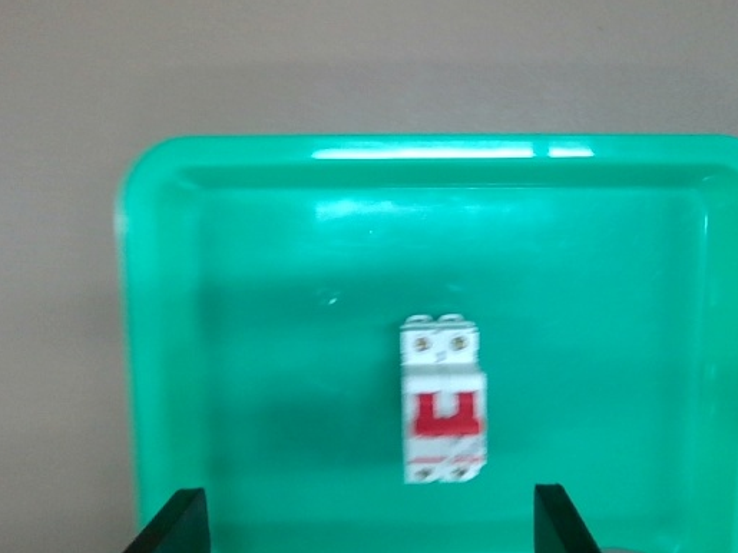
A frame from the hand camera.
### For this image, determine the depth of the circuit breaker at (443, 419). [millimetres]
It's about 244mm away.

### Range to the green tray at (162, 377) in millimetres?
It's 294mm away.

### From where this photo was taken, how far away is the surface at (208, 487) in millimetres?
321mm or so.

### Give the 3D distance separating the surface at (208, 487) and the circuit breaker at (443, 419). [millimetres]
I get 159mm.

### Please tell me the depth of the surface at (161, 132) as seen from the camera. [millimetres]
The surface at (161, 132) sits about 304mm away.

